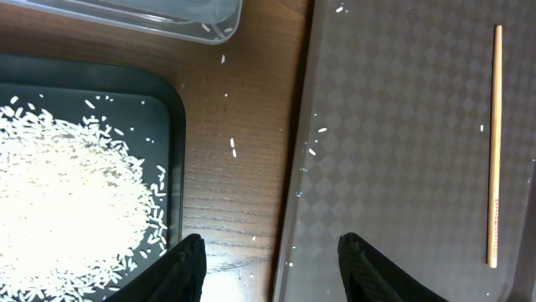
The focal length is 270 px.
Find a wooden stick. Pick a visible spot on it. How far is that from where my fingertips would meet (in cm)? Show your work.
Where the fingertips would meet: pixel (266, 247), depth ≈ 9.5 cm
Wooden stick: pixel (494, 143), depth ≈ 26.8 cm
Forward = object depth − fingertip depth = 26.8 − 9.5 = 17.3 cm
Right of the fingertips ≈ 22.5 cm
Down from the fingertips ≈ -4.2 cm
Straight-line distance = √(forward² + right² + down²) = √(17.3² + 22.5² + (-4.2)²) = 28.7 cm
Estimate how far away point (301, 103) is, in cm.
20.8
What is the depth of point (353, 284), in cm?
8.2
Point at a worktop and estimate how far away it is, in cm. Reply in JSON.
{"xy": [244, 110], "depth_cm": 19.9}
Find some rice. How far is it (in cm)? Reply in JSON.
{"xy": [68, 210], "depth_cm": 16.7}
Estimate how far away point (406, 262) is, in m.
0.25
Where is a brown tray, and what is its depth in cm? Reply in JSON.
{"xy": [402, 126], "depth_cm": 23.7}
